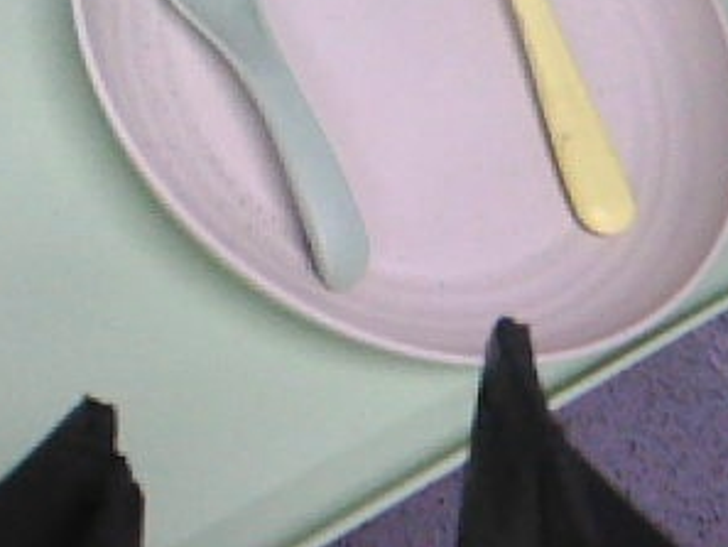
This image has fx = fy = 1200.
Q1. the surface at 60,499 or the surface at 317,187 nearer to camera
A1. surface at 60,499

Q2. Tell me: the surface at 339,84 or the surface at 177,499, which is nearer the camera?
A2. surface at 177,499

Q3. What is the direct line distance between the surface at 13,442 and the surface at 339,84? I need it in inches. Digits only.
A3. 5.9

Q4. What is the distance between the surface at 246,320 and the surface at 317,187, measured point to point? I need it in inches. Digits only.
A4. 1.7

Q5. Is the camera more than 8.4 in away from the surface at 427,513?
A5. Yes.

